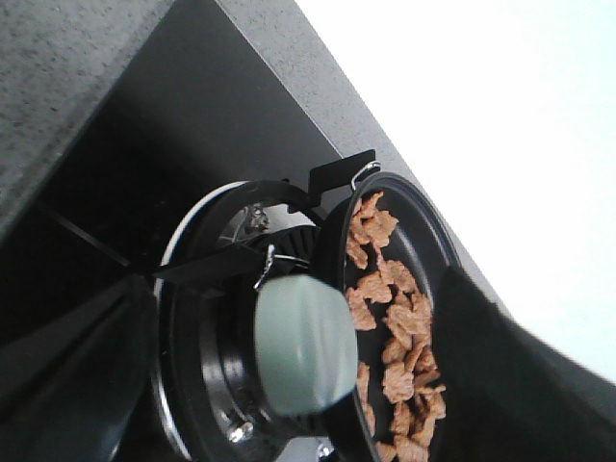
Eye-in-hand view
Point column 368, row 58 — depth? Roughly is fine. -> approximately 44 centimeters
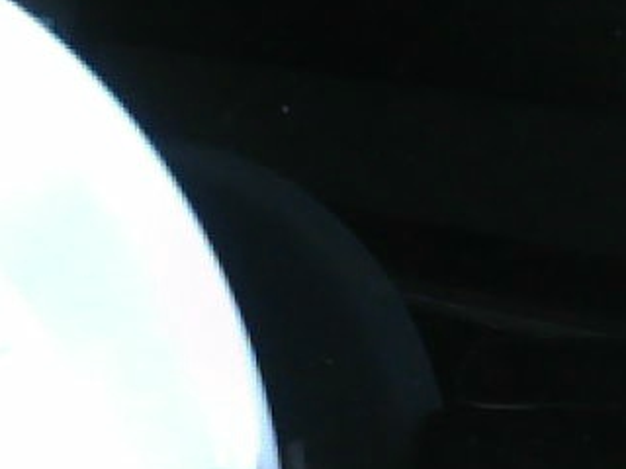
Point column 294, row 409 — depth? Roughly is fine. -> approximately 18 centimeters
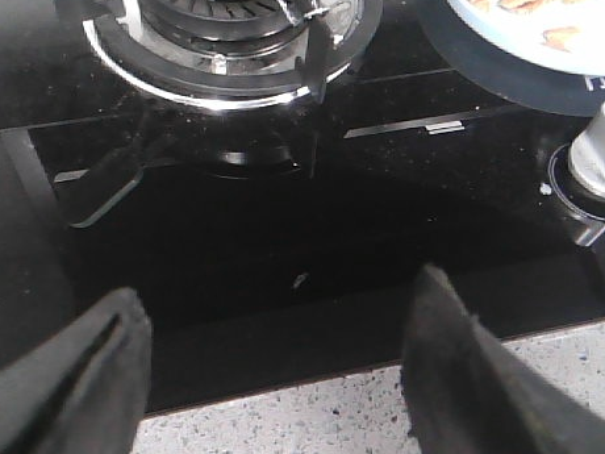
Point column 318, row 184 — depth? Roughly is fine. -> approximately 33 centimeters
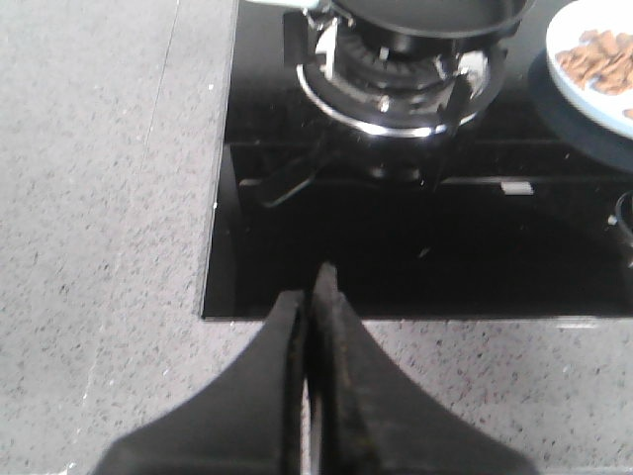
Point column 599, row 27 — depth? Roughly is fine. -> approximately 46 centimeters
